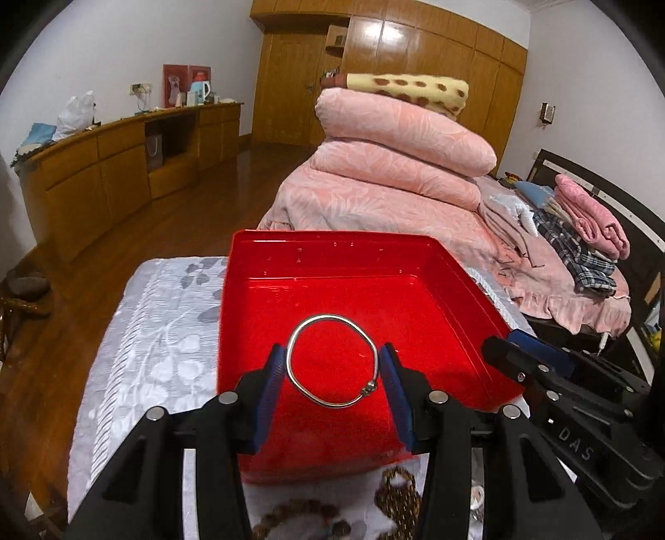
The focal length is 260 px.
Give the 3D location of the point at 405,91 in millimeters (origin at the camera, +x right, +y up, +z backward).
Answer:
(243, 639, -650)

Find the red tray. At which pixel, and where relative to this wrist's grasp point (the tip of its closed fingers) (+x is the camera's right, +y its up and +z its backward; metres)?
(474,286), offset (0.154, 0.031, -0.118)

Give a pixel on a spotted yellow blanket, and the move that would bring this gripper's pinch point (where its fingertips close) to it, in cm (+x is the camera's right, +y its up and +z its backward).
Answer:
(407, 89), offset (24.8, 68.2, -51.3)

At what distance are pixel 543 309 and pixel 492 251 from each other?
14.74 inches

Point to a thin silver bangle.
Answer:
(332, 362)

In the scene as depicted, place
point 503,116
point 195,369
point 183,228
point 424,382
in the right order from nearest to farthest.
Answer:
point 424,382 < point 195,369 < point 183,228 < point 503,116

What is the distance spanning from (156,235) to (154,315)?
1219 millimetres

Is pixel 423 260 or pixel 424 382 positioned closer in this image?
pixel 424 382

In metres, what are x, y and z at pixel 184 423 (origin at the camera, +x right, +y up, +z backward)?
(-0.047, -0.045, -0.062)

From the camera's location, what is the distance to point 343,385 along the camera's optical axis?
0.697 ft

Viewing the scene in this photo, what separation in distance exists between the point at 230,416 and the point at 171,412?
0.488ft

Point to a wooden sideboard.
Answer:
[104, 174]

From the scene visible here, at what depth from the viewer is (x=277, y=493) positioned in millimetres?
130

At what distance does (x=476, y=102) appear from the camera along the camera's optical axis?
2189 mm

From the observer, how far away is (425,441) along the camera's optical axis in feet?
0.197

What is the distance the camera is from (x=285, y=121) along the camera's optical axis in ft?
10.138

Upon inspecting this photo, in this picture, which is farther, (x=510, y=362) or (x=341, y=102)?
(x=341, y=102)

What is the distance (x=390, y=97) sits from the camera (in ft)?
2.202

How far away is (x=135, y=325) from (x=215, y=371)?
111mm

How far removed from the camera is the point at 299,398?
0.194 metres

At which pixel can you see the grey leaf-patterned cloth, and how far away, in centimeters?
(158, 357), 19.0 centimeters

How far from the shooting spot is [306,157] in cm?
271.2
